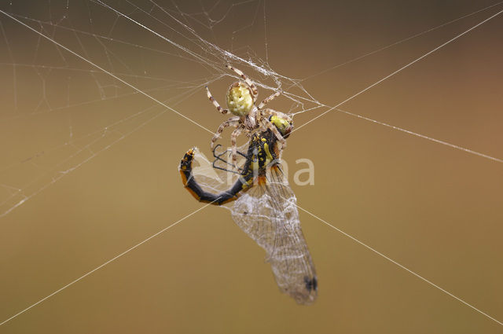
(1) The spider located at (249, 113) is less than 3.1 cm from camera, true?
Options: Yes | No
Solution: No
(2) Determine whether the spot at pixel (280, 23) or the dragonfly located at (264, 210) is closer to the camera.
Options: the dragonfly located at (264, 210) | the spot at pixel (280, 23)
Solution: the dragonfly located at (264, 210)
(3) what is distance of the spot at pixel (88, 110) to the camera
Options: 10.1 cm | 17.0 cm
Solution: 10.1 cm
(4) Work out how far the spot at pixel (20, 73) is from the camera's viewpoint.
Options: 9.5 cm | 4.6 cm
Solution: 9.5 cm
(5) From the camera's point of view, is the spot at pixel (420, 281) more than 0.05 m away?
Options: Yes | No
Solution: Yes
